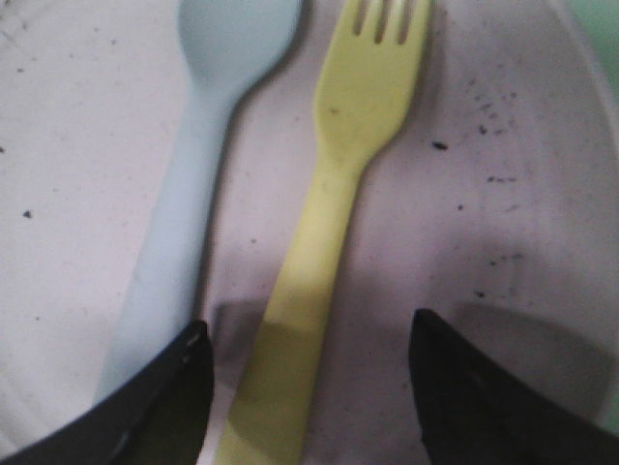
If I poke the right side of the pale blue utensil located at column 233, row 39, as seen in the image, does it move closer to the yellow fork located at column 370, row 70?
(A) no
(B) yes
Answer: A
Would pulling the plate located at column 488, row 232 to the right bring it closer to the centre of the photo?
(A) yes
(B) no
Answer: B
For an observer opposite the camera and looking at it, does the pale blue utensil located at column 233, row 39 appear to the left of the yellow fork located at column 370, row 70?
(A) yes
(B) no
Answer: B
